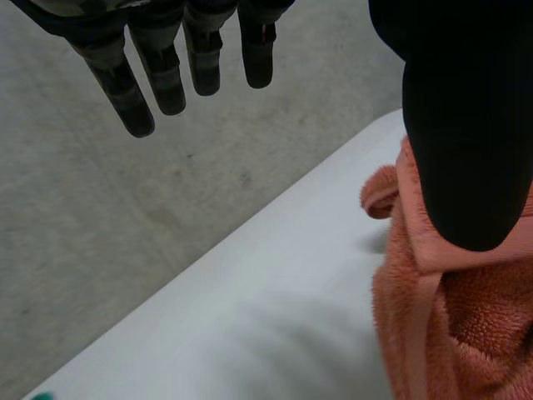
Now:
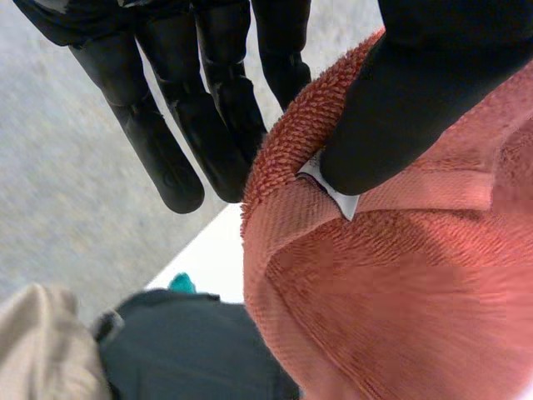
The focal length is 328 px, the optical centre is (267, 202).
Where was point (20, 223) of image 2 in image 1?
out of view
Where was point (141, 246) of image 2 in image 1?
[17, 344]
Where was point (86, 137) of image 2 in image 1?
out of view
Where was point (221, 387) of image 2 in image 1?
out of view
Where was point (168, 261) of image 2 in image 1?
[56, 367]
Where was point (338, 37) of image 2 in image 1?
[301, 119]
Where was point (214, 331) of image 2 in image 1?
out of view
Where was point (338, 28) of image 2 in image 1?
[301, 111]
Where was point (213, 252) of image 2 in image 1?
[108, 359]
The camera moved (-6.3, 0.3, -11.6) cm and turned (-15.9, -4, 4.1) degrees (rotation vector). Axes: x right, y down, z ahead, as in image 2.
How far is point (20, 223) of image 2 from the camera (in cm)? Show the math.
Same point in image 1: out of view, so can't triangulate
Depth ≈ 55.6 cm
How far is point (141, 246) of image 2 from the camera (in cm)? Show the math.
Same point in image 1: (17, 344)
Lens distortion: small
With the camera's turn undone = (17, 344) rotated by (15.9, 4, -4.1) degrees = (75, 256)
Shift in x = 75 - 141 = -66 px
Pixels from centre = 75 - 267 = -192 px
Depth = (focal length · move right - pixels from centre · move ahead) / shift = (328 · (-6.3) - (-192) · (-11.6)) / (-66) = (-2066.4 - 2227.2) / (-66) = -4293.6 / (-66) = 65.1 cm
